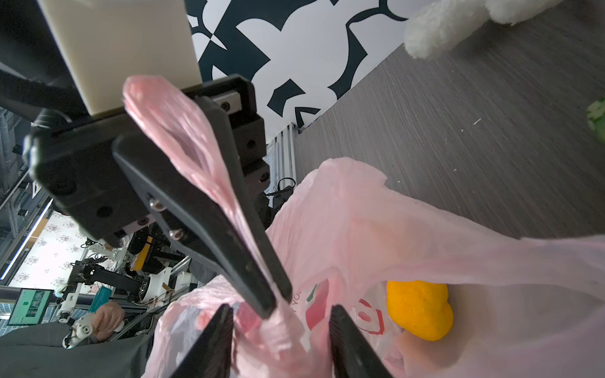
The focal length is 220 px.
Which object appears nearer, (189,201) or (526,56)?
(189,201)

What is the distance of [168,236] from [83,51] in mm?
79

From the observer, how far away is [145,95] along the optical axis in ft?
0.23

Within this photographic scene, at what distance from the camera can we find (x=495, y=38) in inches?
13.15

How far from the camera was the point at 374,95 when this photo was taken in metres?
0.47

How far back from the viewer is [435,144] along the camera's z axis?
34.3 cm

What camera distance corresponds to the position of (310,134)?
1.942 ft

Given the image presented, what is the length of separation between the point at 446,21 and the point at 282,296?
0.38 meters

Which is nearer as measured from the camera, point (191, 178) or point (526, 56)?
point (191, 178)

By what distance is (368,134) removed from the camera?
44.6cm

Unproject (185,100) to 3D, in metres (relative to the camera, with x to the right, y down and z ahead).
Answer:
(-0.043, -0.030, 0.078)

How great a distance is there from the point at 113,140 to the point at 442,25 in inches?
15.01

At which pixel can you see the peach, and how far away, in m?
(417, 308), 0.222 m

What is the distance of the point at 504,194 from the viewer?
268mm

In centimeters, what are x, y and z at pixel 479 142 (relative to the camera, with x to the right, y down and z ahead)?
(22.7, -5.6, 30.4)

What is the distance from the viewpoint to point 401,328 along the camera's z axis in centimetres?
24.3

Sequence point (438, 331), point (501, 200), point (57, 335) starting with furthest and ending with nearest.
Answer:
point (57, 335)
point (501, 200)
point (438, 331)
